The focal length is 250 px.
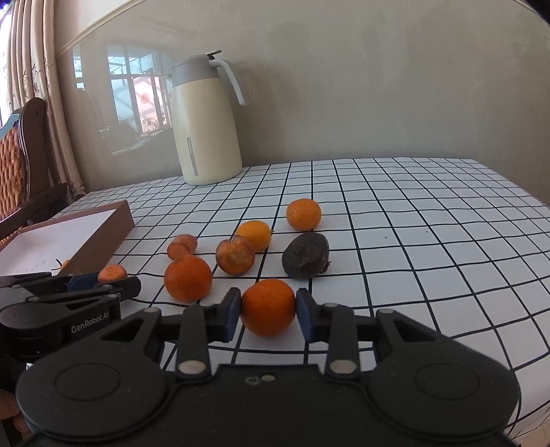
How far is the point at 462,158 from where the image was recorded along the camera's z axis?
1.632 feet

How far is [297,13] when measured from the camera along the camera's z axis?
1.367 ft

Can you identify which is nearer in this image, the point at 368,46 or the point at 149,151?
the point at 368,46

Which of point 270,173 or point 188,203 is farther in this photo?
point 270,173

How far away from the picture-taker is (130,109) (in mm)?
586

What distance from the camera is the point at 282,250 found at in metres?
0.264

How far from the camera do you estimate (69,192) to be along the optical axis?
0.684 m

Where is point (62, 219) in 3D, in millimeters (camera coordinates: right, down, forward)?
(-385, -25, 362)

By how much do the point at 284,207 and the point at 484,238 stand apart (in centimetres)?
26.9

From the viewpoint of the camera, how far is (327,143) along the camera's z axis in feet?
1.834

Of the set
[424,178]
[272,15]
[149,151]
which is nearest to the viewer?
[424,178]

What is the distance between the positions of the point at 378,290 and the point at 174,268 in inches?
6.57

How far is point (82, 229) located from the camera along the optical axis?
0.369 meters

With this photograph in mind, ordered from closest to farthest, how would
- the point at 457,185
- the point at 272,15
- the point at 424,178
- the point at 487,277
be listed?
1. the point at 487,277
2. the point at 457,185
3. the point at 424,178
4. the point at 272,15

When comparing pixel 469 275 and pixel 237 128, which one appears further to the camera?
pixel 237 128

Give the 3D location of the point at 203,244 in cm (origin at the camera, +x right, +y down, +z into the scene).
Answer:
(-7.7, 1.4, 29.8)

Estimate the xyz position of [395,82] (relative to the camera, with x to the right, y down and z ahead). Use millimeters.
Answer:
(288, -343, 456)

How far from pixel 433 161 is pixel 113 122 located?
2.821ft

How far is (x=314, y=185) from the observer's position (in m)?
0.423

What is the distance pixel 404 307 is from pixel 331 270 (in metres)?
0.076

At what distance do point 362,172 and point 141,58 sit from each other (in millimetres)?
634

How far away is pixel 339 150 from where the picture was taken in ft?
1.839

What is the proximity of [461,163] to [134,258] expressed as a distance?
0.654m
